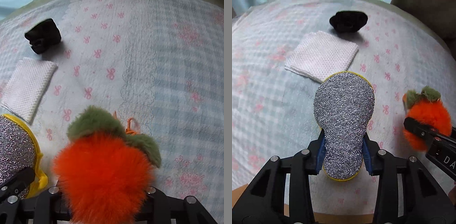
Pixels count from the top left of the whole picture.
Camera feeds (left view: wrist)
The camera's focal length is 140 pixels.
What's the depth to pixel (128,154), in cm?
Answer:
about 7.8 centimeters
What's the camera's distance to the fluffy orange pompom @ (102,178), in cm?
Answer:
about 6.8 centimeters
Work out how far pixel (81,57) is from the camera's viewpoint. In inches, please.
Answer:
about 7.4 inches
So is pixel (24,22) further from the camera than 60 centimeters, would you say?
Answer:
no
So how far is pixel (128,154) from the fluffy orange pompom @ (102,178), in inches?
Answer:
about 0.8 inches
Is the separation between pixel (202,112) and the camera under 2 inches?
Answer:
no
